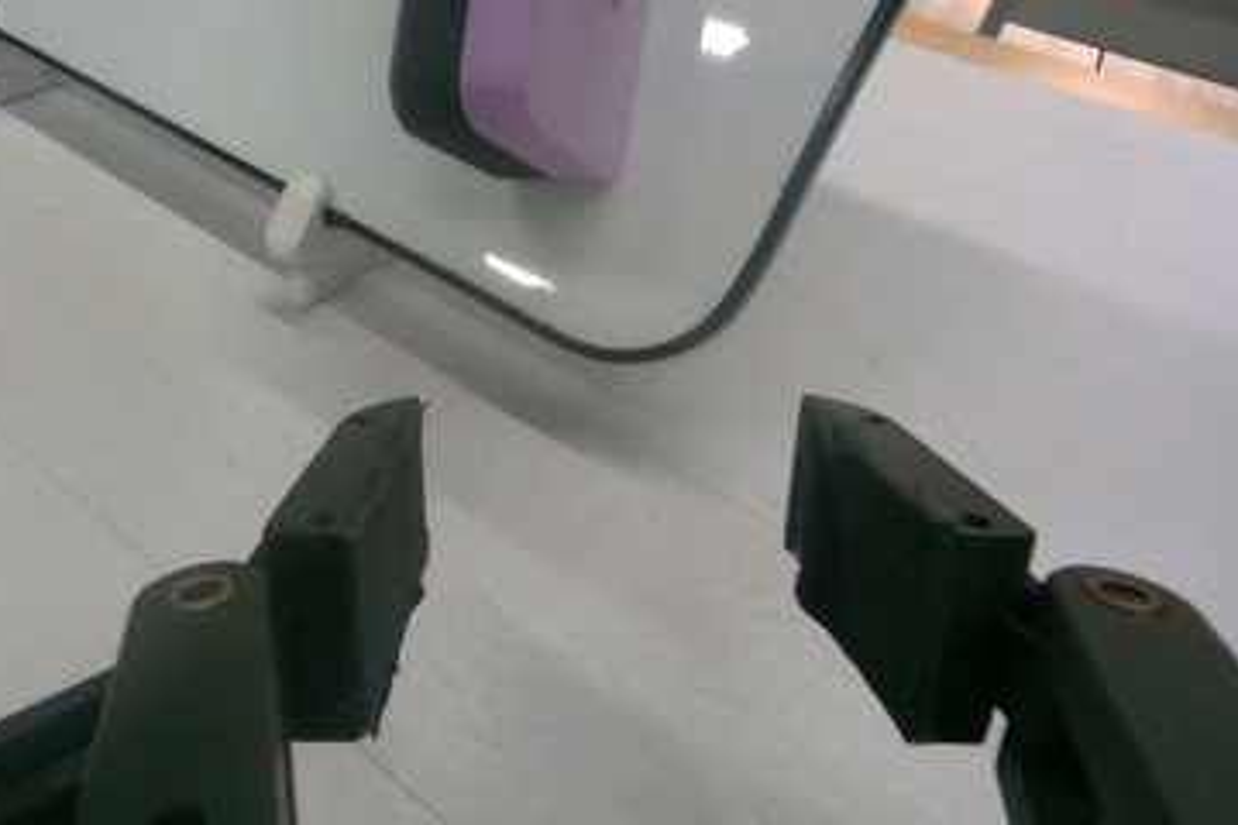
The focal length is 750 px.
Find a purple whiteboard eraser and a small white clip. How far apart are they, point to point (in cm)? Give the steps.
Purple whiteboard eraser: at (551, 49), depth ≈ 12.7 cm
Small white clip: at (328, 252), depth ≈ 20.3 cm
Gap in the image plane ≈ 6.2 cm
Depth gap = 20.3 - 12.7 = 7.6 cm
Distance = sqrt(gap in the image plane^2 + depth gap^2) = sqrt(6.2^2 + 7.6^2) = 9.8 cm
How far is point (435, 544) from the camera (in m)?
0.16
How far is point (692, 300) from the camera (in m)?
0.16
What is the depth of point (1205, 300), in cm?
24.4
